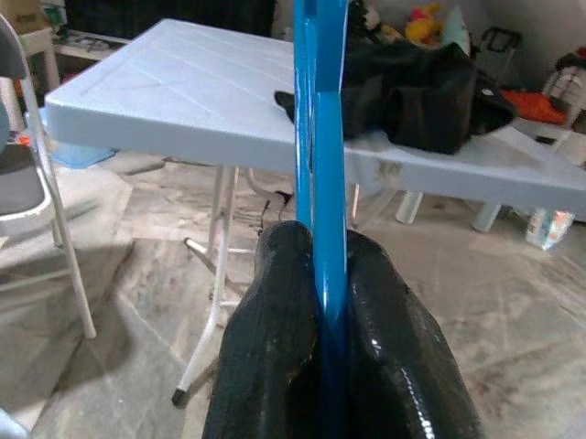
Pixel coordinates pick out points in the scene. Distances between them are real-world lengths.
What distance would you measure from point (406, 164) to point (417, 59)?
159 mm

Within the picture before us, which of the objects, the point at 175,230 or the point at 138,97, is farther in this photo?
the point at 175,230

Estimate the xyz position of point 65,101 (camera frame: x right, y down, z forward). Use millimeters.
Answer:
(-232, -116, 373)

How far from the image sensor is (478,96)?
51.9 cm

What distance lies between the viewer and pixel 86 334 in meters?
0.947

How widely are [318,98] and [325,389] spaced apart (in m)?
0.063

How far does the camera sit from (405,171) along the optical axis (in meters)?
0.455

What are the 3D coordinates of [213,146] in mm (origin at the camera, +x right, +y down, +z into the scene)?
(-91, -77, 408)

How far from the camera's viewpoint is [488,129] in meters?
0.553

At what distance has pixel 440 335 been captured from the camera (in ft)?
0.198

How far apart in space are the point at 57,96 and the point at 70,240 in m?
0.647

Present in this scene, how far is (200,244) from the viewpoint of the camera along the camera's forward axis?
130.9 cm

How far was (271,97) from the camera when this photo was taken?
0.537 meters

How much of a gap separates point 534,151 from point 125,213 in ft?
4.175

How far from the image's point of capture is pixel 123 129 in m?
0.387

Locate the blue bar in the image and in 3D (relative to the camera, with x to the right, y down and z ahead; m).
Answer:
[320,183], at (0.005, -0.007, 0.079)

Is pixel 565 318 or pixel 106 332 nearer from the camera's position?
pixel 106 332

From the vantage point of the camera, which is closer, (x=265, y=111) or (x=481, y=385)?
(x=265, y=111)
